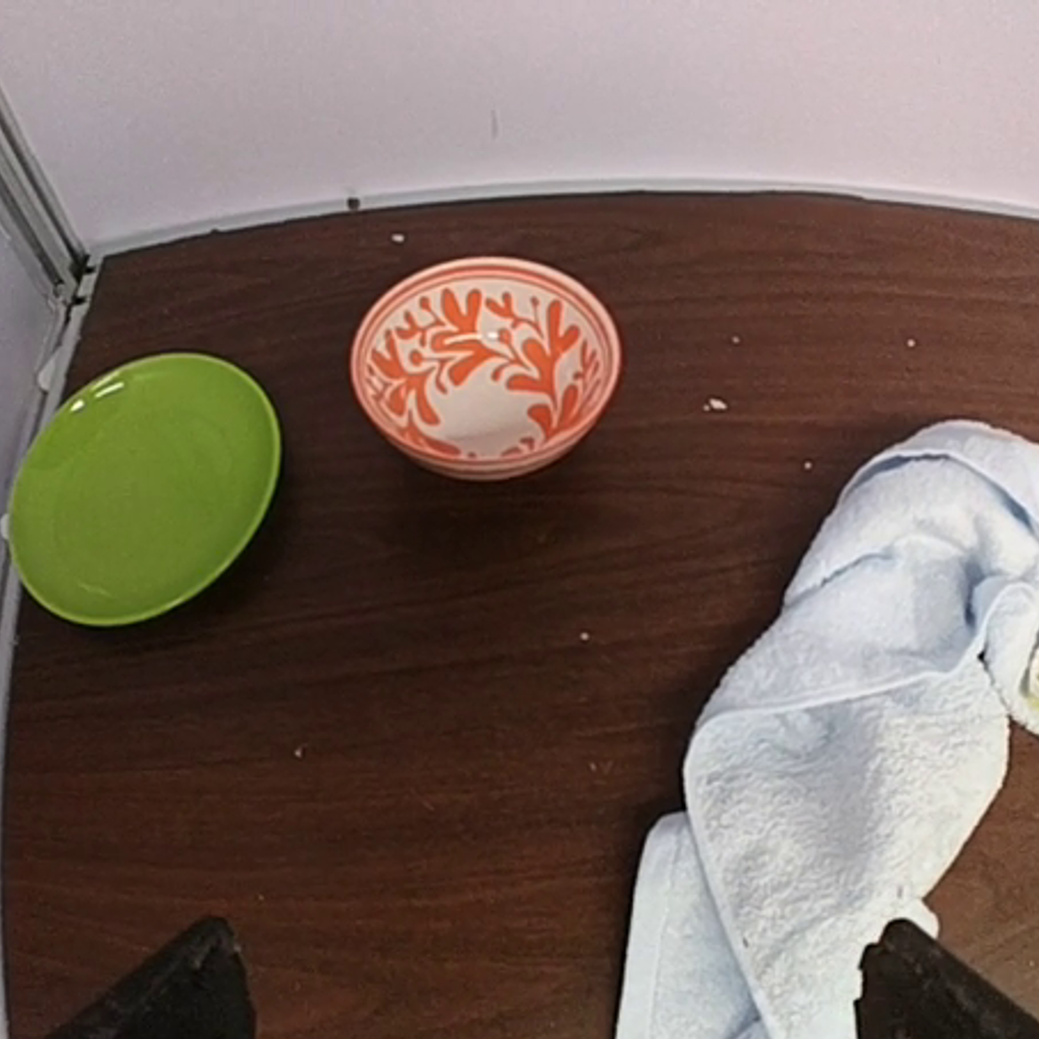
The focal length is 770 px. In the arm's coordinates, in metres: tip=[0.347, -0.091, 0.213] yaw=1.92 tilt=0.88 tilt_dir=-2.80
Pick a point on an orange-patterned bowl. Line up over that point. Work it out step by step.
Orange-patterned bowl: at (482, 363)
Spot straight below the gripper: (544, 945)
Offset right in the image: about -0.033 m
Offset up in the image: about 0.259 m
Image right, in the arm's axes = (cos(yaw), sin(yaw)) = (cos(1.92), sin(1.92)) = (-0.342, 0.940)
Image up, in the arm's axes = (-sin(yaw), cos(yaw)) = (-0.940, -0.342)
Move = offset right * image right + offset up * image up = -0.033 * (-0.342, 0.940) + 0.259 * (-0.940, -0.342) = (-0.232, -0.120) m
Goal = tip + move = (0.347, -0.091) + (-0.232, -0.120) = (0.115, -0.211) m
Length of the move = sqrt((-0.232)^2 + (-0.120)^2) = 0.261 m
Lined up already (within 0.02 m)? 0.261 >= 0.02, so no
